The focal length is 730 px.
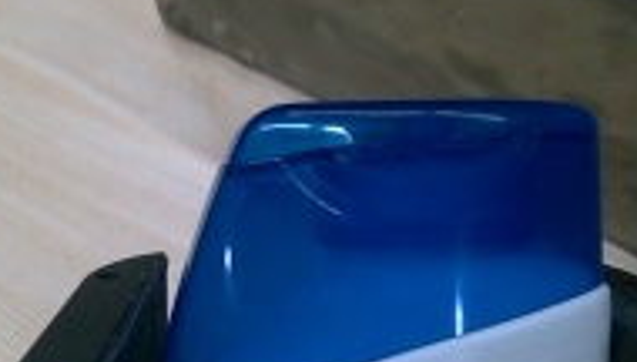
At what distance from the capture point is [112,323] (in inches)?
3.07

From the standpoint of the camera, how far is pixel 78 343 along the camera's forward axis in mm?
74

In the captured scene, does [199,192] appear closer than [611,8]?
No

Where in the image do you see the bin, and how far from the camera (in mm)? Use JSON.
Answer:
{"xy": [615, 85], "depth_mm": 150}

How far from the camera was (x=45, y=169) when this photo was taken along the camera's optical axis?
21.1 cm

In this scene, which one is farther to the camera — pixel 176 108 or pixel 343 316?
pixel 176 108

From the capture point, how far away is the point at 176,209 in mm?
202

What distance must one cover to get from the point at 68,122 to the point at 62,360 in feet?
0.529

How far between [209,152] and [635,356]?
150mm

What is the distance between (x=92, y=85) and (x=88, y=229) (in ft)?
0.167

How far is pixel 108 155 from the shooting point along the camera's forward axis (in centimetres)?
21.3

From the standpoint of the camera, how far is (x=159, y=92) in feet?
0.735

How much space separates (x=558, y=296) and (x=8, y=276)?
0.519 feet

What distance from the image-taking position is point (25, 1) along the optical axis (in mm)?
247

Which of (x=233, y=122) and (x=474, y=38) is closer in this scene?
(x=474, y=38)

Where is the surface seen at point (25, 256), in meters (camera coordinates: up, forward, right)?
(-0.021, 0.196, -0.081)

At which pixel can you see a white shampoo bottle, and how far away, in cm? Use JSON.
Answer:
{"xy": [400, 353], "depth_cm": 7.8}

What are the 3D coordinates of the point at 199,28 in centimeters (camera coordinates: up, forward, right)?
(4.6, 22.4, -3.6)

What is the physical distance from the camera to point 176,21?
9.03 inches
